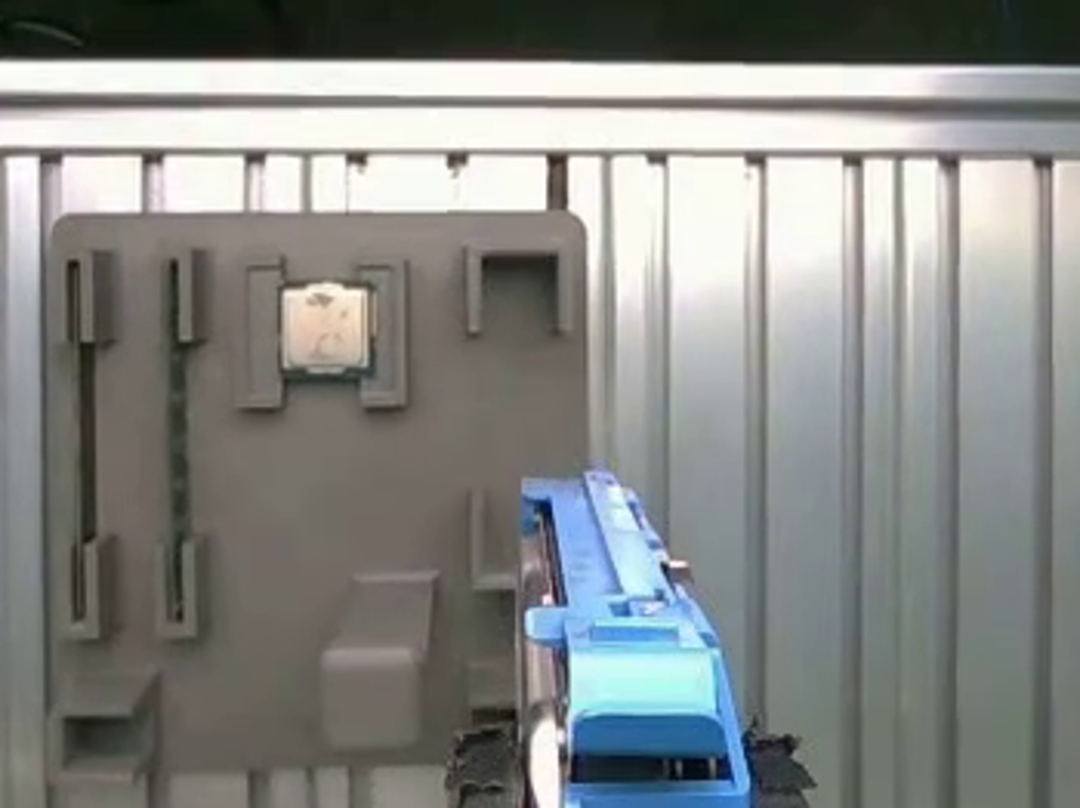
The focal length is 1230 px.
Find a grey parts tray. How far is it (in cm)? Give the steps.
Pixel: (303, 408)
Edge pixels: (316, 217), (316, 763)
Apparent size = 763 - 217 = 546 px
Physical size: about 21.2 cm
Distance = focal length * physical size / apparent size = 1230 * 21.2 / 546 = 47.8 cm
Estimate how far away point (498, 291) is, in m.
0.473
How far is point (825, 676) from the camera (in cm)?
49.1
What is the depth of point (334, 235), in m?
0.467
